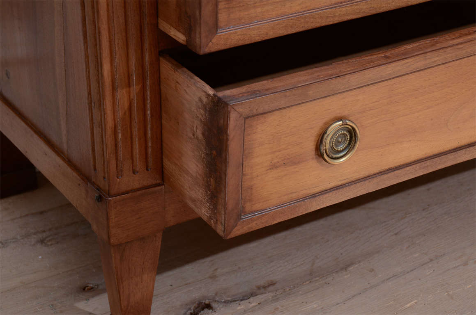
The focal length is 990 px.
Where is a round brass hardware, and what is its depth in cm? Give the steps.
Location: (339, 141)
Edges: (325, 161), (352, 122)
Span in the image = √((352 - 325)² + (161 - 122)²) = 47 px
True span ≈ 5.8 cm
Depth = focal length × true span / span in the image = 990 × 5.8 / 47 = 122.2 cm
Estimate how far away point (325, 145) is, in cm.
119.7
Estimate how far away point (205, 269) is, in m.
1.521
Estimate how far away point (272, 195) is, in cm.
119.2
